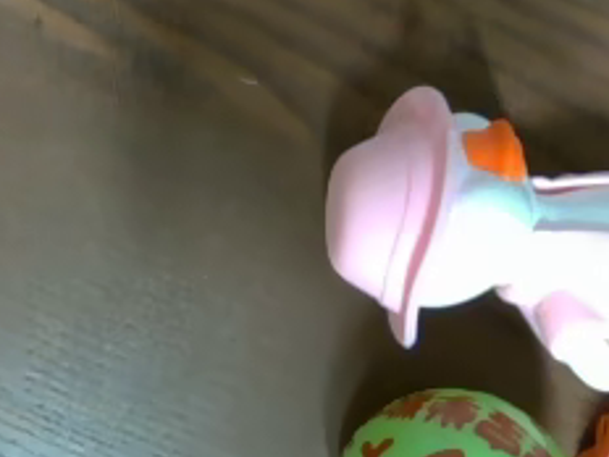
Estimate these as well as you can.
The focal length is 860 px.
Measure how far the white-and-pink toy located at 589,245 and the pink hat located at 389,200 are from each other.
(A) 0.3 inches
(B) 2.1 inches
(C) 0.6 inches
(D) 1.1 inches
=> (B)
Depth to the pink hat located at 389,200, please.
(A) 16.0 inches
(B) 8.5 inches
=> (B)
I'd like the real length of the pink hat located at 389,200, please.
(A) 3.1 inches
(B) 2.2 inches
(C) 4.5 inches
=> (B)
